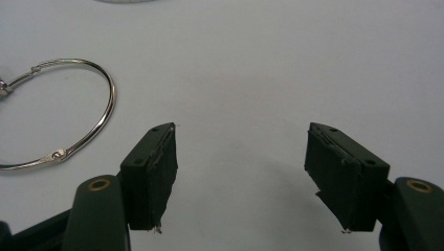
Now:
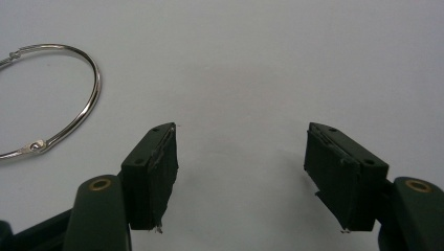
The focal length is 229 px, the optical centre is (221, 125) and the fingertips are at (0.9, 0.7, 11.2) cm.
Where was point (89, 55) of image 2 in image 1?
[104, 68]
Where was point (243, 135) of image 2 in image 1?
[247, 142]
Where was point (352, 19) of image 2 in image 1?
[354, 33]
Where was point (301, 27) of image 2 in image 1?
[304, 41]
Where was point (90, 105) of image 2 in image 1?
[106, 116]
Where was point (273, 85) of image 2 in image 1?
[278, 95]
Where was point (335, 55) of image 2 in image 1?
[338, 67]
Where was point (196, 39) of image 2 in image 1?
[204, 52]
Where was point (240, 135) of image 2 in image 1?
[244, 142]
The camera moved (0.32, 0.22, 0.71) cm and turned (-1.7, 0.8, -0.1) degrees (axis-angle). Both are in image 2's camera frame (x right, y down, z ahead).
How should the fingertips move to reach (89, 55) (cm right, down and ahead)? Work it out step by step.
Same point in image 1: (104, 68)
Lens distortion: small
Corrected for the turn = (104, 68) rotated by (1.7, -0.8, 0.1) degrees = (99, 60)
Shift in x = 99 − 89 = 10 px
Pixels from centre = 99 − 221 = -122 px
Depth = (focal length × move right − pixels from centre × move ahead) ÷ shift = (229 × 0.32 − (-122) × 0.71) ÷ 10 = (73.28 − (-86.62)) ÷ 10 = 159.9 ÷ 10 = 16.0 cm
Right of the camera = (x − centre x) × depth ÷ focal length = (89 − 221) × 16.0 ÷ 229 = -9.2 cm
Down from the camera = (y − centre y) × depth ÷ focal length = (55 − 125) × 16.0 ÷ 229 = -4.9 cm
Offset = (right, down, depth) − fingertips = (-9.2, -4.9, 16.0) − (0.9, 0.7, 11.2) = (-10.1, -5.6, 4.8) cm
Is that point where the fingertips would close? no
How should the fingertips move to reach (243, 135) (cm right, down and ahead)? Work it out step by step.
Same point in image 1: (247, 142)
Lens distortion: small
Corrected for the turn = (247, 142) rotated by (1.7, -0.8, 0.1) degrees = (244, 135)
Shift in x = 244 − 243 = 1 px, too small to triangulate
Estimated depth ≈ 12.6 cm
Right of the camera = (x − centre x) × depth ÷ focal length = (243 − 221) × 12.6 ÷ 229 = 1.2 cm
Down from the camera = (y − centre y) × depth ÷ focal length = (135 − 125) × 12.6 ÷ 229 = 0.6 cm
Offset = (right, down, depth) − fingertips = (1.2, 0.6, 12.6) − (0.9, 0.7, 11.2) = (0.3, -0.1, 1.4) cm
Is that point where the fingertips would close? maybe
